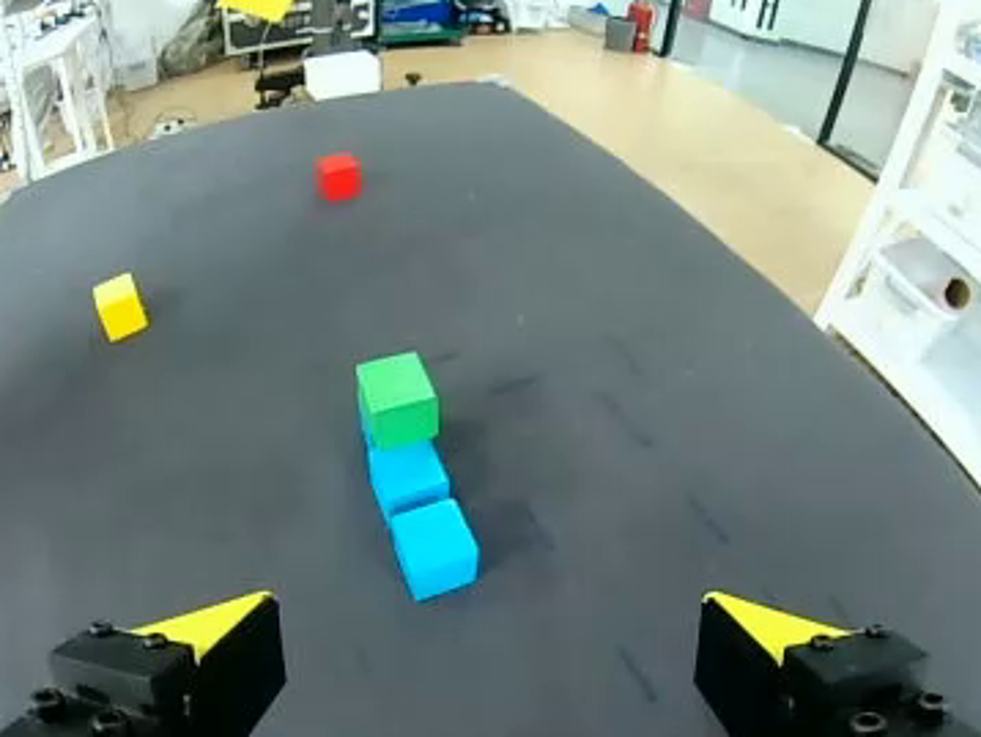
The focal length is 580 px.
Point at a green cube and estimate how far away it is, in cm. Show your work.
Location: (398, 404)
Edges: (388, 356), (406, 445)
Span in pixels = sqrt((406 - 388)**2 + (445 - 356)**2) = 91 px
Physical span ~ 4.2 cm
Depth = focal length * physical span / span in pixels = 580 * 4.2 / 91 = 26.8 cm
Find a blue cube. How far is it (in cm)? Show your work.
Location: (434, 543)
Edges: (399, 561), (471, 537)
Span in pixels = sqrt((471 - 399)**2 + (561 - 537)**2) = 76 px
Physical span ~ 3.2 cm
Depth = focal length * physical span / span in pixels = 580 * 3.2 / 76 = 24.4 cm
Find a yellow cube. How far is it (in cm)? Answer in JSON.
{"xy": [119, 297], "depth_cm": 32.1}
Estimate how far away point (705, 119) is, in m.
2.832
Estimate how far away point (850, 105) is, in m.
2.675
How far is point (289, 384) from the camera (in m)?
0.325
